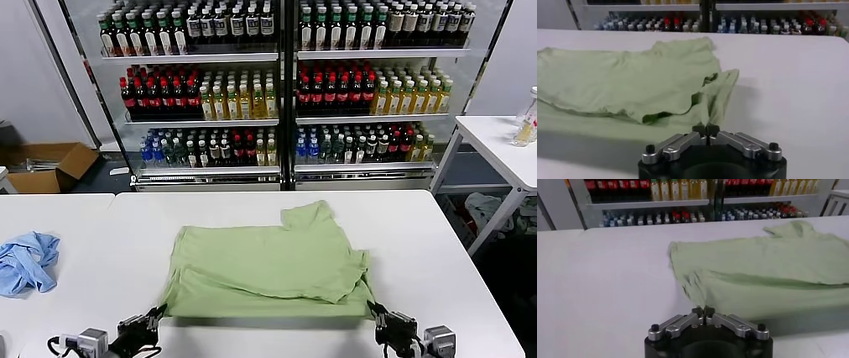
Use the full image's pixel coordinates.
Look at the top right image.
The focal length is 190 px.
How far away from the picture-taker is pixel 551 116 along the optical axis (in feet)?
1.144

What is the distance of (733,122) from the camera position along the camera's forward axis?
31.7 cm

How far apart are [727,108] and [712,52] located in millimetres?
212

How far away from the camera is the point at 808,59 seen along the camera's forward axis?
458mm

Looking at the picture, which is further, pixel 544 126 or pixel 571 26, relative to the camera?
pixel 571 26

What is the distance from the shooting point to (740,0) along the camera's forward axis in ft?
3.938

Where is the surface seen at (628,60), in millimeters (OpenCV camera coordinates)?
(-168, -74, 494)

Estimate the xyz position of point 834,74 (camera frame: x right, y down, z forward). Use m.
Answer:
(0.318, -0.034, 0.403)

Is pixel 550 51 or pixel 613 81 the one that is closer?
pixel 613 81

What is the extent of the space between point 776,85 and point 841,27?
1179 millimetres

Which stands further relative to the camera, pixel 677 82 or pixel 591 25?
pixel 591 25

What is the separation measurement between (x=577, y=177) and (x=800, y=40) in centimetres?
61.7

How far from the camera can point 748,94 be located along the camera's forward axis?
0.370 meters

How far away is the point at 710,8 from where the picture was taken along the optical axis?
1.194m

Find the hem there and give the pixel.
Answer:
(705, 116)

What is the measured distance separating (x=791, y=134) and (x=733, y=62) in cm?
23.0

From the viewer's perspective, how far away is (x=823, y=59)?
1.482ft

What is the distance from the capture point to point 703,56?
486mm
